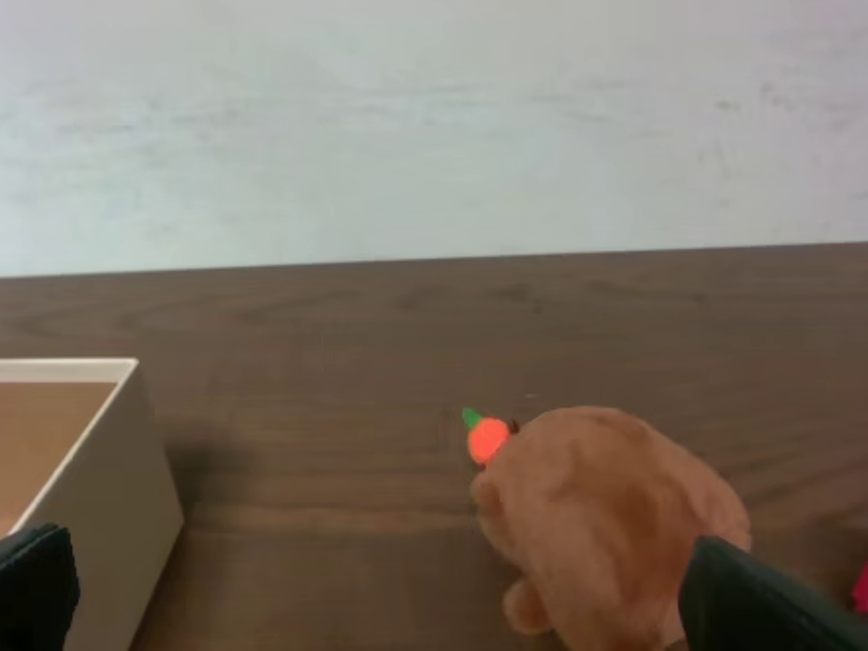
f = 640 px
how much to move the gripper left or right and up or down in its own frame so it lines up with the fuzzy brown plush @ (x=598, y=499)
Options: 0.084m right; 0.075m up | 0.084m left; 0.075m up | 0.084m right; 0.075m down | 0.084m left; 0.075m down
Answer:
0.084m right; 0.075m down
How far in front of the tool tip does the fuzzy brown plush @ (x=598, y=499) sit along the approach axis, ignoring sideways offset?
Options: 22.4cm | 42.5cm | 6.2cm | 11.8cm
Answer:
11.8cm
